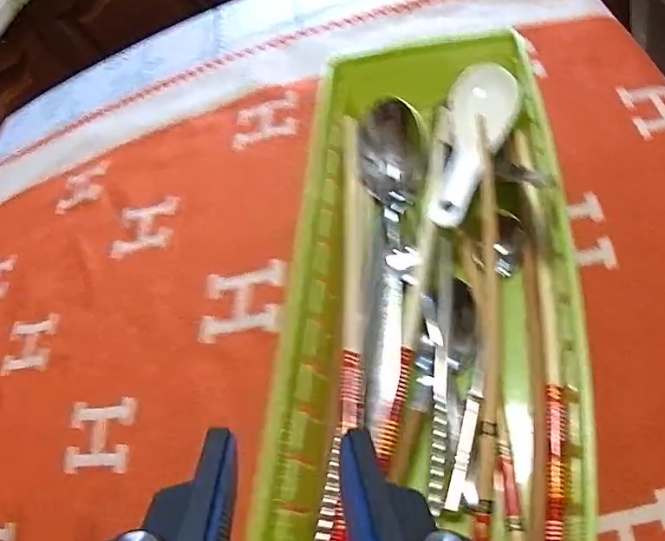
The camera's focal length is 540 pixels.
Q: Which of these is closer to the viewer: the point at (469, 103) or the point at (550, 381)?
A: the point at (550, 381)
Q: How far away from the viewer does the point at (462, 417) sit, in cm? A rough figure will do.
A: about 20 cm
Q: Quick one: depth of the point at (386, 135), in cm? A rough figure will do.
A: about 28 cm
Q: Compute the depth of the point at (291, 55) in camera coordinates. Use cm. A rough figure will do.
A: about 41 cm
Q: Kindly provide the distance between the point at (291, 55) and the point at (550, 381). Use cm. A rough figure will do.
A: about 32 cm
